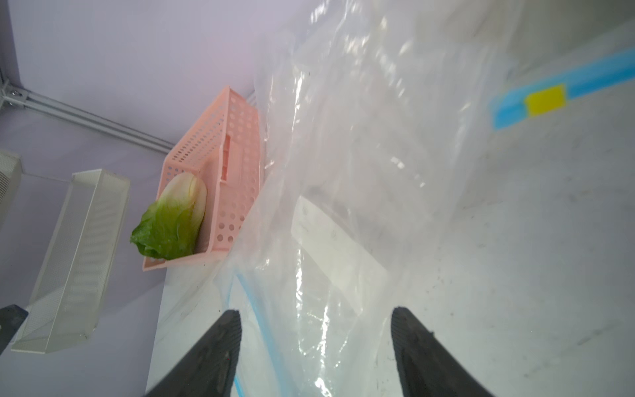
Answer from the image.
Compared with the jaws, the chinese cabbages is off to the left.
The approach-axis offset between the TCP and the chinese cabbages is thirty-one centimetres.
